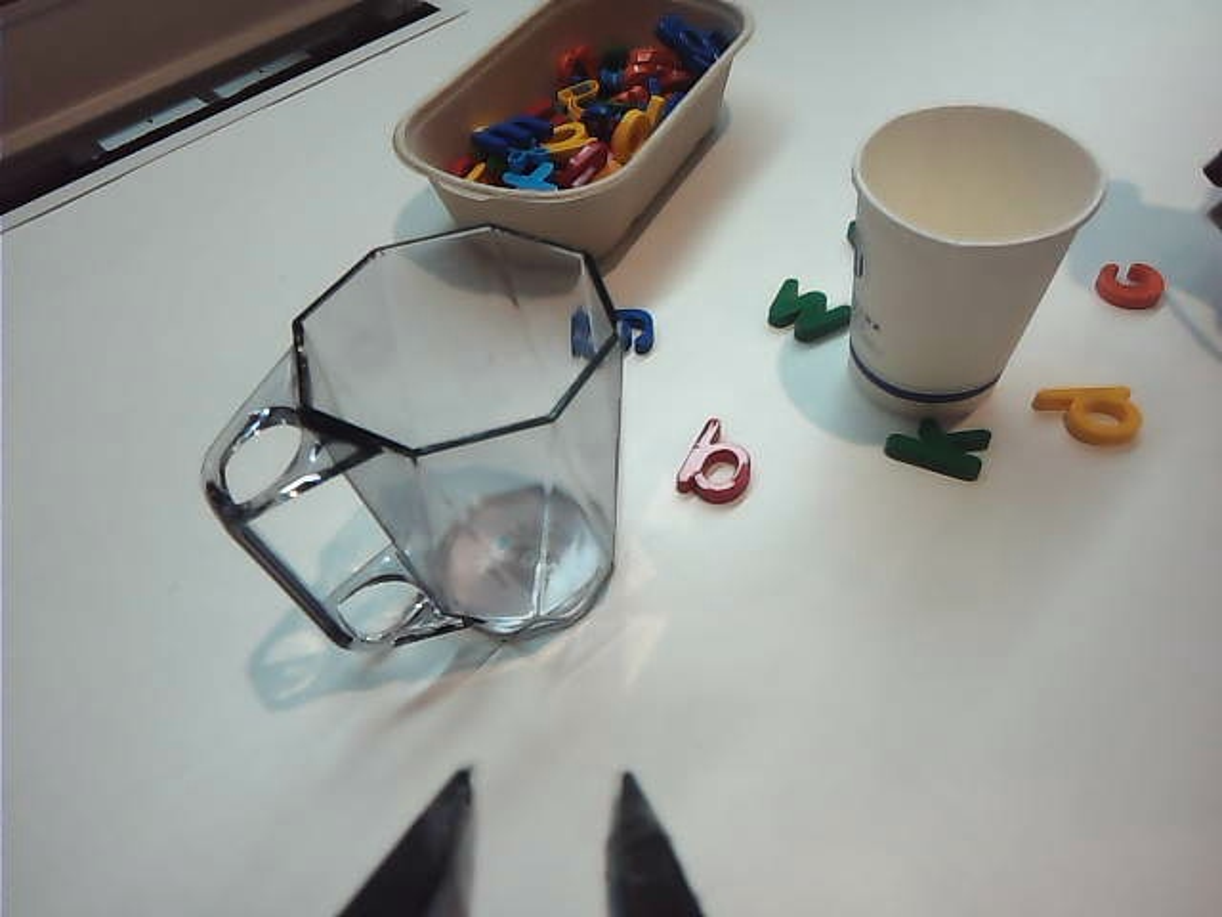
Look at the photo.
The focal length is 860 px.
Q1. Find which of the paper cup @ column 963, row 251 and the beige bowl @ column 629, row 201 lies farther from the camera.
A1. The beige bowl.

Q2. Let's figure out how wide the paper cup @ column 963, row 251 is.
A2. About 7 cm.

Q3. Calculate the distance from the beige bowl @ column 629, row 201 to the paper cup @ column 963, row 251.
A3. About 16 cm.

